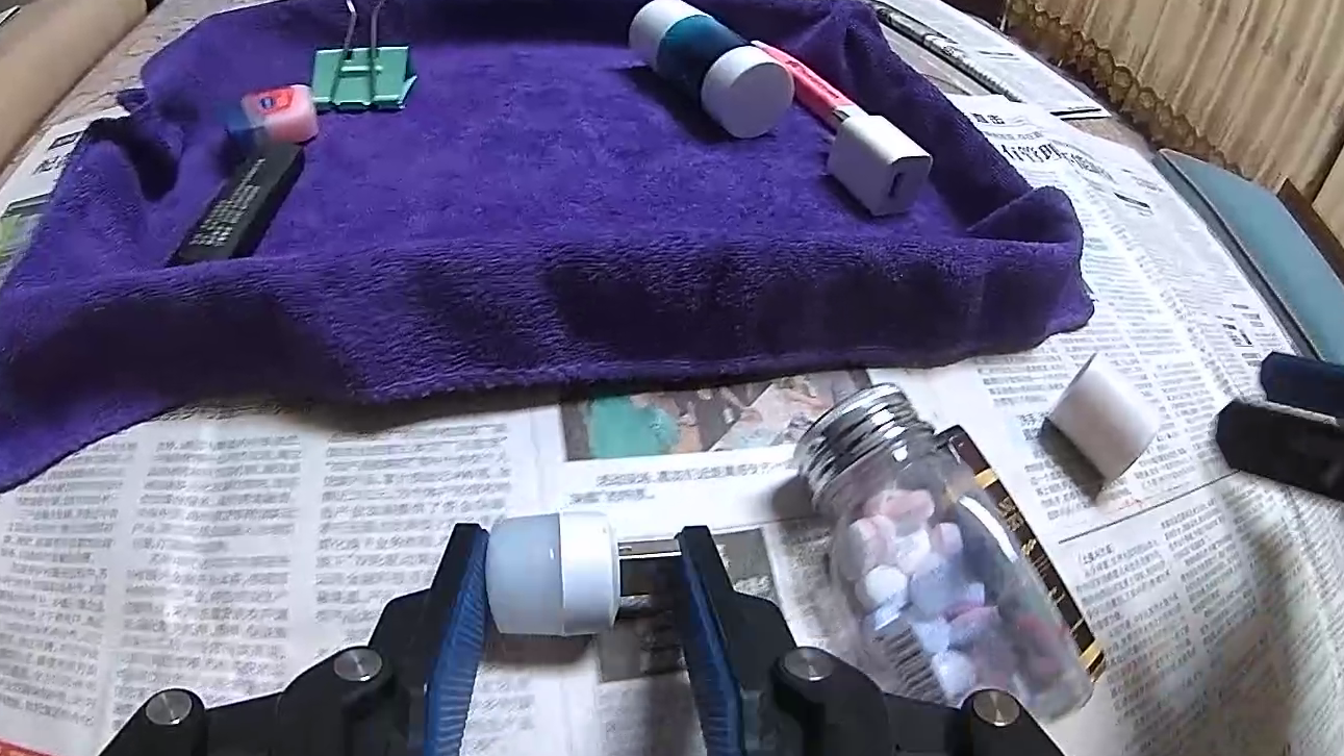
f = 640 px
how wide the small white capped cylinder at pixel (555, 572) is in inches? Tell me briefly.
Looks like 0.9 inches.
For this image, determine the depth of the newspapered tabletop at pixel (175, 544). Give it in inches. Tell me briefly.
It's roughly 4.9 inches from the lens.
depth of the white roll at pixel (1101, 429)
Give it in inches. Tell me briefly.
It's 5.7 inches away.
